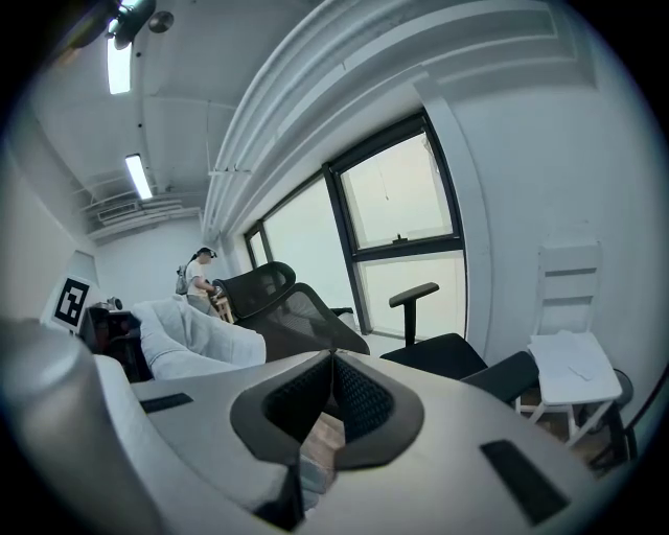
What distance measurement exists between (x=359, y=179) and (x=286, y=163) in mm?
696

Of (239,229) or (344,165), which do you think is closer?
(344,165)

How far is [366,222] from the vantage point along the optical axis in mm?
1306

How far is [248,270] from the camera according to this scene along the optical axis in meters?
3.117

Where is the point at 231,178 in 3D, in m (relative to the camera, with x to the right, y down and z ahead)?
(-1.100, -0.978, 1.377)

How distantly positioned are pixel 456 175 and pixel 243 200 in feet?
8.208

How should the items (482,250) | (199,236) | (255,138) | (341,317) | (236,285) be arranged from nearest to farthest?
(236,285)
(482,250)
(255,138)
(341,317)
(199,236)

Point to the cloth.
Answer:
(194,335)

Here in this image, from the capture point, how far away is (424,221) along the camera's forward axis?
3.267 ft

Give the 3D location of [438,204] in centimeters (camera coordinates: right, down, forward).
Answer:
(69.2, -43.7, 90.4)

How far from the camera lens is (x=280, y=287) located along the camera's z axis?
615 mm

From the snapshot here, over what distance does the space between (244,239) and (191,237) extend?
4.847 feet

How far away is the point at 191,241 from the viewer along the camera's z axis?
299.1 cm

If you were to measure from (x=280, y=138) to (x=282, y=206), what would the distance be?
1007mm

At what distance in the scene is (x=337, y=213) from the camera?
1379mm

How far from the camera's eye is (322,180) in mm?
1487

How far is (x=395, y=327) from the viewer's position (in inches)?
54.60

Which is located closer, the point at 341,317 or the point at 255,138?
the point at 255,138
